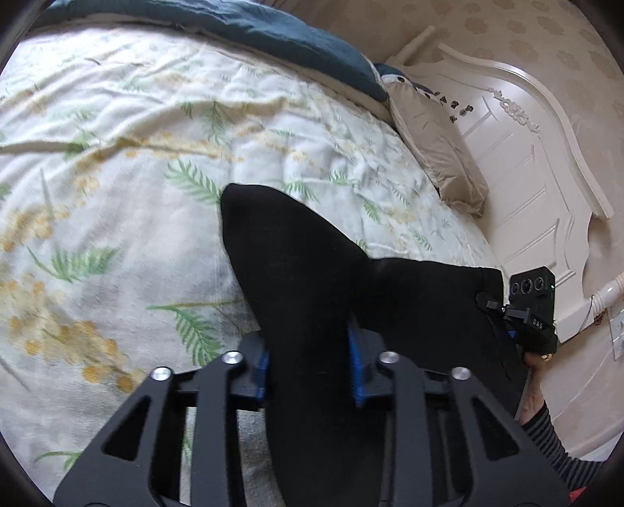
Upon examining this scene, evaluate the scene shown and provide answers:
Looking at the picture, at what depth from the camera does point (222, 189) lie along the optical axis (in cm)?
16.4

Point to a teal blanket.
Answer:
[272, 31]

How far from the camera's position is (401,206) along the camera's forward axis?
350mm

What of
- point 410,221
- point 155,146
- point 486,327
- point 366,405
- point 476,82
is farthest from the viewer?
point 476,82

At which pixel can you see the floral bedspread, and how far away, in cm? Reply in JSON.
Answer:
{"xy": [116, 164], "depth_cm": 11.3}

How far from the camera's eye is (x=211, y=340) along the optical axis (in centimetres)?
10.6

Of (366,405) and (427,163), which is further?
(427,163)

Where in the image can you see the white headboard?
(526,155)

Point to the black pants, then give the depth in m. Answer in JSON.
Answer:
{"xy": [296, 273], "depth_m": 0.112}

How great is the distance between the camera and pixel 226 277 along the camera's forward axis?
0.130 metres

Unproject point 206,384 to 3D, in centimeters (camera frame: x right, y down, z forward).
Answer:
(-3.3, 4.2, 6.2)

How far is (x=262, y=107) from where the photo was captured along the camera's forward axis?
262 millimetres

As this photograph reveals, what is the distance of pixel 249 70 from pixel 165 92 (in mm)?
220

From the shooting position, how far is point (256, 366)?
78 millimetres

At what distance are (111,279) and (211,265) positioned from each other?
58mm

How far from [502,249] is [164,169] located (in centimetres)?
94.3

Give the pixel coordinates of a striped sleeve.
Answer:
(562, 448)

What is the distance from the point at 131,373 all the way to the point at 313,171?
0.237 metres

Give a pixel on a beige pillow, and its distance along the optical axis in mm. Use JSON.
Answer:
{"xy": [440, 148], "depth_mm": 560}

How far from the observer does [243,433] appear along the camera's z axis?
0.287 ft

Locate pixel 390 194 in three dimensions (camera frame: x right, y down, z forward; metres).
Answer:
(0.121, -0.089, 0.350)

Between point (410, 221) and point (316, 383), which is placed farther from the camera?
point (410, 221)

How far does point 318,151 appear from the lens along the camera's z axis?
0.279 meters
